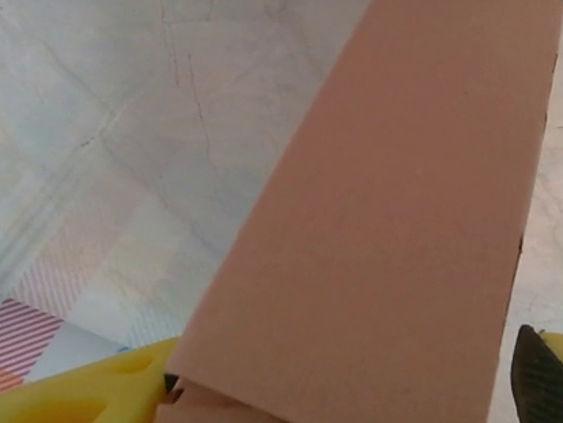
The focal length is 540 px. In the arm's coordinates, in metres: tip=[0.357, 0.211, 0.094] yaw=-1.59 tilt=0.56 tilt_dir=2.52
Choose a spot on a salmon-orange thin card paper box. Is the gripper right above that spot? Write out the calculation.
Salmon-orange thin card paper box: pixel (335, 359)
Where the gripper would land: (466, 55)
Error right in the picture ≈ -0.001 m
Error up in the picture ≈ 0.024 m, ignoring height (the point only appears below the landing spot because of the viewpoint)
Picture right, in the arm's axes = (cos(yaw), sin(yaw)) = (cos(-1.59), sin(-1.59)) = (-0.019, -1.000)
Picture up, in the arm's axes = (-sin(yaw), cos(yaw)) = (1.000, -0.019)
Move = error right · picture right + error up · picture up = -0.001 · (-0.019, -1.000) + 0.024 · (1.000, -0.019) = (0.024, 0.001) m
New position = tip + move = (0.357, 0.211) + (0.024, 0.001) = (0.381, 0.212) m
Length of the move = √(0.024² + 0.001²) = 0.024 m
Lined up (within 0.02 m)? 0.024 ≥ 0.02, so no
